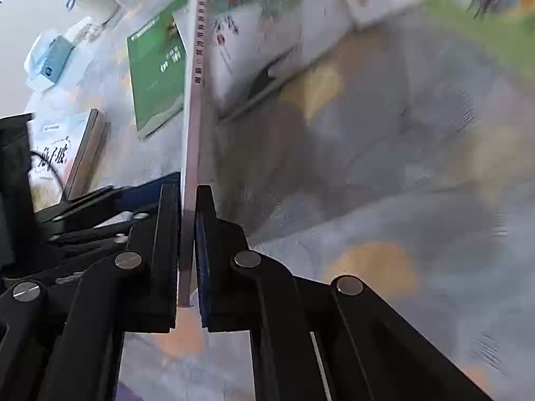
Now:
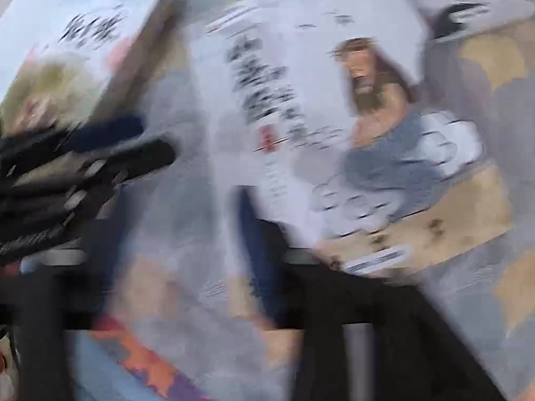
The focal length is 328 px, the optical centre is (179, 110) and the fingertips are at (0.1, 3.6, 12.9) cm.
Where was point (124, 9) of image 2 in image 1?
[69, 139]
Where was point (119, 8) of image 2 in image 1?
[67, 139]
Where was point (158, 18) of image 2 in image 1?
[92, 140]
